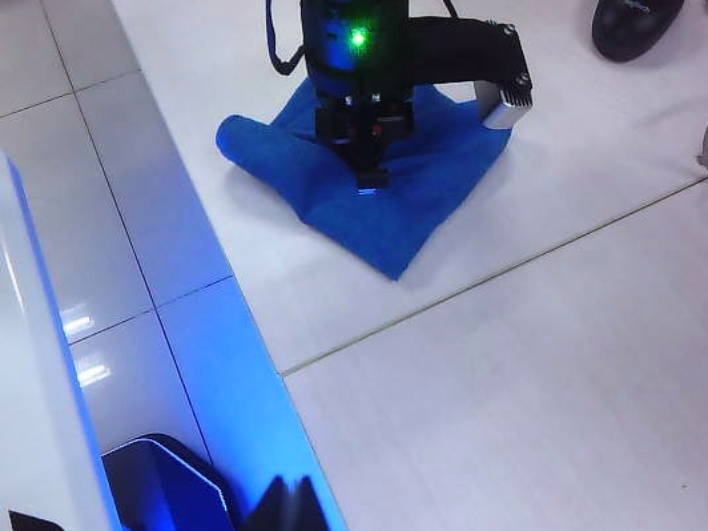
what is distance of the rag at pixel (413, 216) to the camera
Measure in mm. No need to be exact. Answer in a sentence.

It's 420 millimeters away.

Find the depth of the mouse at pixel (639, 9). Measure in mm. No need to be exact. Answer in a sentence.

It's roughly 480 millimeters from the lens.

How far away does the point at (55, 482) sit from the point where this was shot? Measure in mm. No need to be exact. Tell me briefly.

Depth: 344 millimeters.

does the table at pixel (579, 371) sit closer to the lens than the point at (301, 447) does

yes

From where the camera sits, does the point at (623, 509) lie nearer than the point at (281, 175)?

yes

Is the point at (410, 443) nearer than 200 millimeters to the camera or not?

no

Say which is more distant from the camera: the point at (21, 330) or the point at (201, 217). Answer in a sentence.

I'd go with the point at (201, 217).

